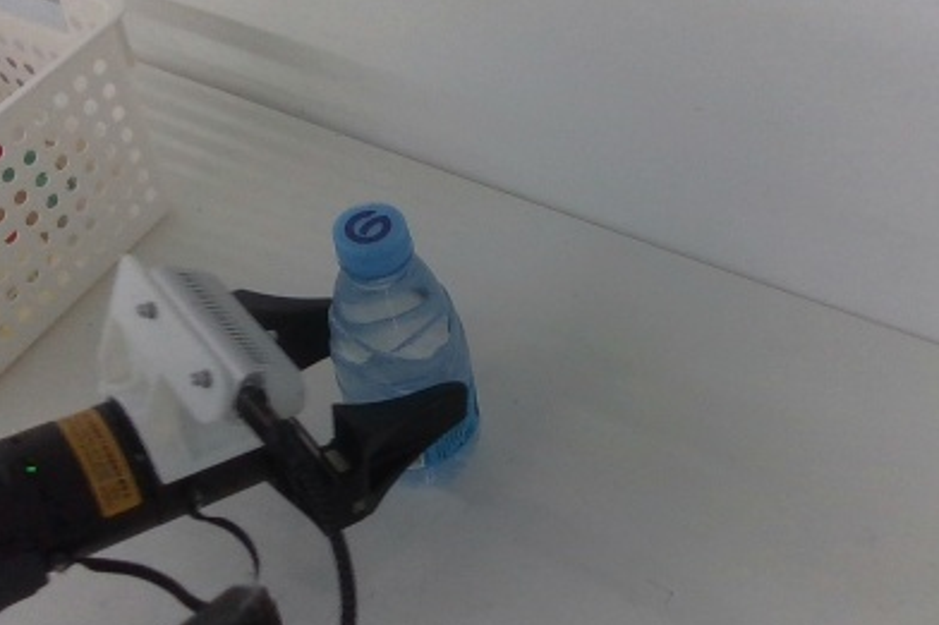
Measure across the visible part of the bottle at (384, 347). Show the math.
Real size ≈ 5.9 cm
Opposite edges: (334, 360), (460, 329)
Apparent size = √((460 − 334)² + (360 − 329)²) = 130 px
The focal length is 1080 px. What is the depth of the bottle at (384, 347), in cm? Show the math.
Distance from the camera = focal length × real size / apparent size = 1080 × 5.9 / 130 = 49.0 cm
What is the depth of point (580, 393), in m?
0.619
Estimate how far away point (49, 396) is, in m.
0.618
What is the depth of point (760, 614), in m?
0.532
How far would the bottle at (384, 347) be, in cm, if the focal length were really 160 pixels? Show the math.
Distance from the camera = focal length × real size / apparent size = 160 × 5.9 / 130 = 7.3 cm
